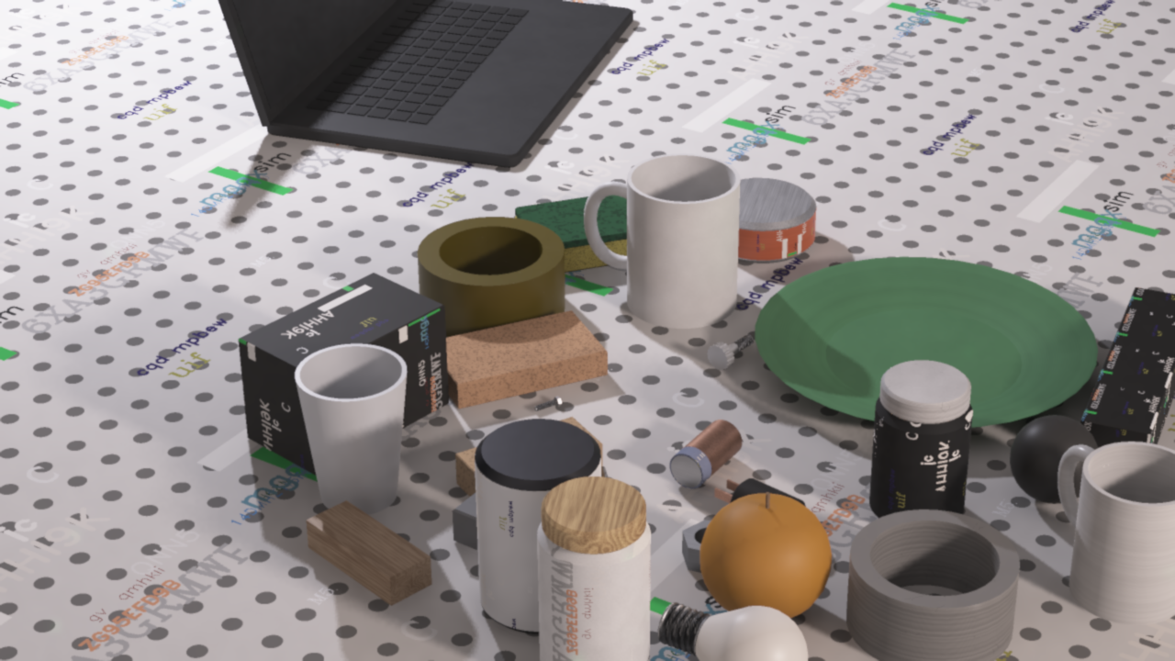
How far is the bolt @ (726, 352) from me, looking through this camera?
Roughly 1.64 meters.
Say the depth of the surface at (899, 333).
1.69 meters, roughly.
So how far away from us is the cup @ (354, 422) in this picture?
1.45 meters, roughly.
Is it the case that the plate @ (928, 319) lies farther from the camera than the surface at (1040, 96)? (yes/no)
No.
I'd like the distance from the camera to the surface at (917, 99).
Roughly 2.05 meters from the viewpoint.
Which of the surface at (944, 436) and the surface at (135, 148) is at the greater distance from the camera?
The surface at (135, 148) is more distant.
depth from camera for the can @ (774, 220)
The depth is 1.77 meters.
